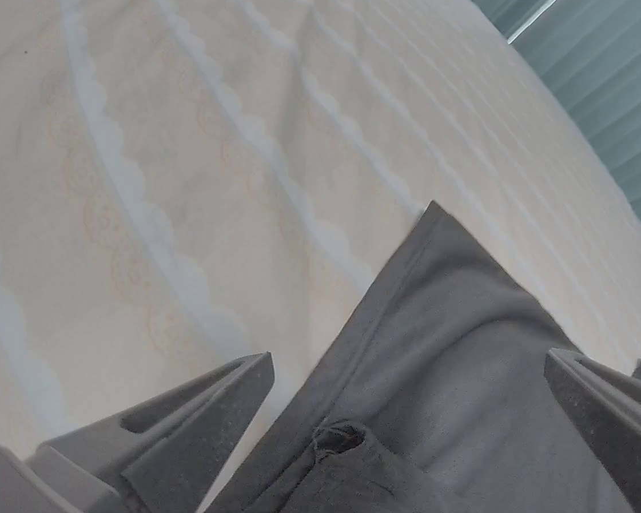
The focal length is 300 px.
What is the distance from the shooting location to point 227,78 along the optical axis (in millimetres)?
184

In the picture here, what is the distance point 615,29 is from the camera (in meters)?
0.604

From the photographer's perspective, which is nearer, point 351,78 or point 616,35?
point 351,78

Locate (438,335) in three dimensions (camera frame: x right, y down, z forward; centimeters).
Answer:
(6.7, 4.8, 16.5)

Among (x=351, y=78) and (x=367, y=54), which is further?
(x=367, y=54)

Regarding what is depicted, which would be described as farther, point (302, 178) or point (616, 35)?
point (616, 35)

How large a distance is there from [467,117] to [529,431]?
345mm

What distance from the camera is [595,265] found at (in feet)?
1.105

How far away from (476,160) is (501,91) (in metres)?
0.316

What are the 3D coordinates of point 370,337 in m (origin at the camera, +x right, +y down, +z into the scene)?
(0.025, 0.043, 0.155)

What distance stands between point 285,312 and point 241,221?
5.1cm

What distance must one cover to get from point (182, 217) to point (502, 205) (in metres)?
0.288

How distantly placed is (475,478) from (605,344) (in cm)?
30.2

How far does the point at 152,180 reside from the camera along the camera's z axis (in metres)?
0.144

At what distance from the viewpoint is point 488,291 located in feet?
0.630

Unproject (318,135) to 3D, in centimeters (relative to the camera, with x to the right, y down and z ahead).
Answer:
(-0.4, -8.3, 20.0)

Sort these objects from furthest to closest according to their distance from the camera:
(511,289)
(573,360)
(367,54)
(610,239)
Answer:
(610,239) > (367,54) > (511,289) > (573,360)

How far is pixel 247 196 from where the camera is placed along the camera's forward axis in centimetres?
16.2

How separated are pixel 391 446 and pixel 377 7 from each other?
1.650ft

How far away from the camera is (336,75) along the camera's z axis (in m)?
0.234

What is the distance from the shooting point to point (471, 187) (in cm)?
25.6

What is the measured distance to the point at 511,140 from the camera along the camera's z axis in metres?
0.354

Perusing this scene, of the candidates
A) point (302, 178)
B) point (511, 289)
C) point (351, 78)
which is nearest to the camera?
point (302, 178)
